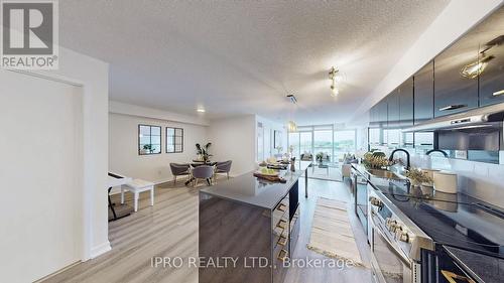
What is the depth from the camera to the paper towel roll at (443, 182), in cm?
147.3
